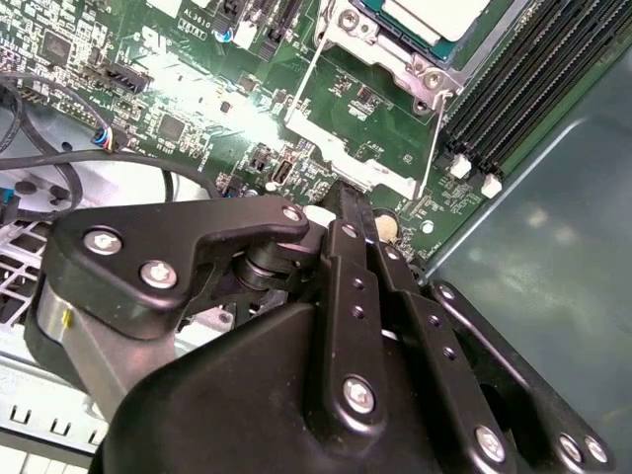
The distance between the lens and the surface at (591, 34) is 6.7 inches.
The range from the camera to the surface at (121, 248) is 2.9 inches.
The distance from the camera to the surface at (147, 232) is 3.2 inches.
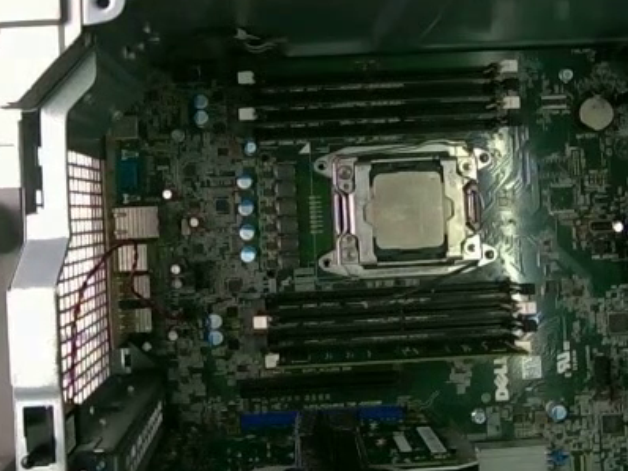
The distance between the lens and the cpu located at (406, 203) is 14.0 inches.
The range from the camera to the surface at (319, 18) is 10.8 inches.
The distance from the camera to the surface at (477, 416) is 14.6 inches.
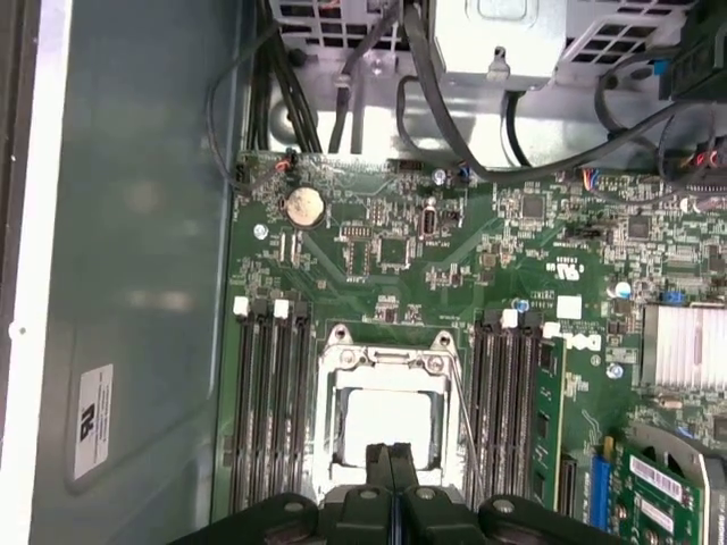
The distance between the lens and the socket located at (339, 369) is 9.3 inches.
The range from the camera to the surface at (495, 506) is 4.2 inches.
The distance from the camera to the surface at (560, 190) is 9.6 inches.
